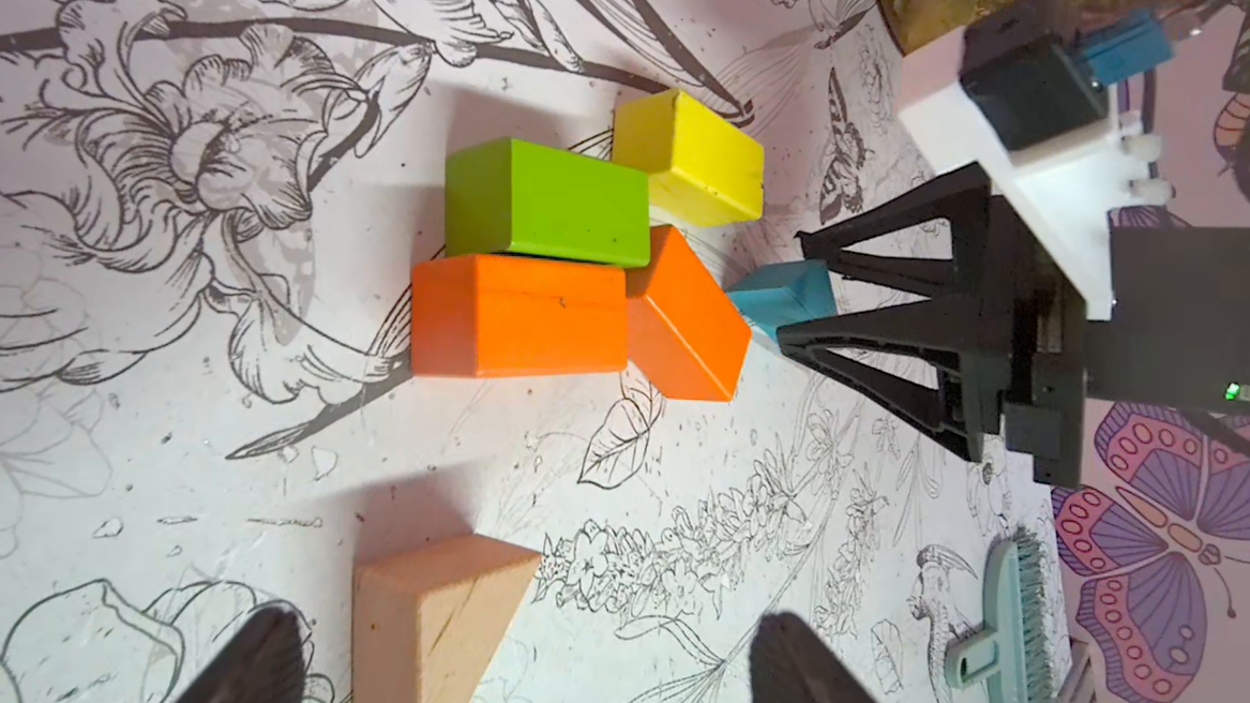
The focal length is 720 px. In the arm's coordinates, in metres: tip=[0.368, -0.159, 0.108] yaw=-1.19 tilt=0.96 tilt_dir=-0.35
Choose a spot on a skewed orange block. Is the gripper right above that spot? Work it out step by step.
Skewed orange block: at (688, 317)
Where the gripper would land: (238, 544)
Error right in the image ≈ 0.135 m
Error up in the image ≈ 0.055 m
Image right, in the arm's axes = (cos(yaw), sin(yaw)) = (cos(-1.19), sin(-1.19)) = (0.372, -0.928)
Image up, in the arm's axes = (-sin(yaw), cos(yaw)) = (0.928, 0.372)
Move = error right × image right + error up × image up = 0.135 × (0.372, -0.928) + 0.055 × (0.928, 0.372) = (0.101, -0.105) m
New position = tip + move = (0.368, -0.159) + (0.101, -0.105) = (0.469, -0.264) m
Length of the move = √(0.101² + (-0.105)²) = 0.146 m
Lined up (within 0.02 m)? 0.146 ≥ 0.02, so no
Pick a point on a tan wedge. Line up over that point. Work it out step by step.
Tan wedge: at (431, 649)
Where the gripper would land: (238, 544)
Error right in the image ≈ 0.035 m
Error up in the image ≈ -0.021 m
Image right, in the arm's axes = (cos(yaw), sin(yaw)) = (cos(-1.19), sin(-1.19)) = (0.372, -0.928)
Image up, in the arm's axes = (-sin(yaw), cos(yaw)) = (0.928, 0.372)
Move = error right × image right + error up × image up = 0.035 × (0.372, -0.928) + (-0.021) × (0.928, 0.372) = (-0.006, -0.040) m
New position = tip + move = (0.368, -0.159) + (-0.006, -0.040) = (0.362, -0.199) m
Length of the move = √((-0.006)² + (-0.040)²) = 0.040 m
Lined up before moving (within 0.02 m)? 0.040 ≥ 0.02, so no
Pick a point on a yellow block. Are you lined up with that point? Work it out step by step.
Yellow block: at (693, 156)
Where the gripper would land: (238, 544)
Error right in the image ≈ 0.141 m
Error up in the image ≈ 0.110 m
Image right, in the arm's axes = (cos(yaw), sin(yaw)) = (cos(-1.19), sin(-1.19)) = (0.372, -0.928)
Image up, in the arm's axes = (-sin(yaw), cos(yaw)) = (0.928, 0.372)
Move = error right × image right + error up × image up = 0.141 × (0.372, -0.928) + 0.110 × (0.928, 0.372) = (0.155, -0.090) m
New position = tip + move = (0.368, -0.159) + (0.155, -0.090) = (0.523, -0.249) m
Length of the move = √(0.155² + (-0.090)²) = 0.179 m
Lined up (within 0.02 m)? 0.179 ≥ 0.02, so no
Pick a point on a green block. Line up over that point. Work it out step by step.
Green block: at (548, 199)
Where the gripper would land: (238, 544)
Error right in the image ≈ 0.069 m
Error up in the image ≈ 0.082 m
Image right, in the arm's axes = (cos(yaw), sin(yaw)) = (cos(-1.19), sin(-1.19)) = (0.372, -0.928)
Image up, in the arm's axes = (-sin(yaw), cos(yaw)) = (0.928, 0.372)
Move = error right × image right + error up × image up = 0.069 × (0.372, -0.928) + 0.082 × (0.928, 0.372) = (0.102, -0.034) m
New position = tip + move = (0.368, -0.159) + (0.102, -0.034) = (0.470, -0.193) m
Length of the move = √(0.102² + (-0.034)²) = 0.108 m
Lined up before moving (within 0.02 m)? 0.108 ≥ 0.02, so no
